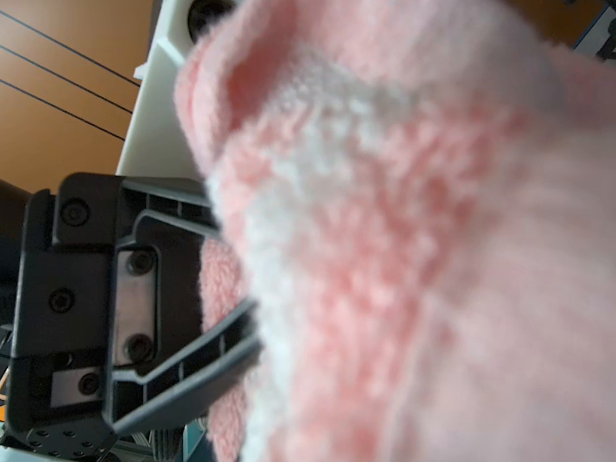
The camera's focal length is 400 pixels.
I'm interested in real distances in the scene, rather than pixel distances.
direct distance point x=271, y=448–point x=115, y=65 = 49 cm
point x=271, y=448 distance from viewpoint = 7 cm
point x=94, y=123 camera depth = 48 cm
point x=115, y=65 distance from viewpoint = 45 cm
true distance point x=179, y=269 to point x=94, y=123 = 45 cm
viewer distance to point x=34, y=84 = 45 cm
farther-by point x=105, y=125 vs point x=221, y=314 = 37 cm
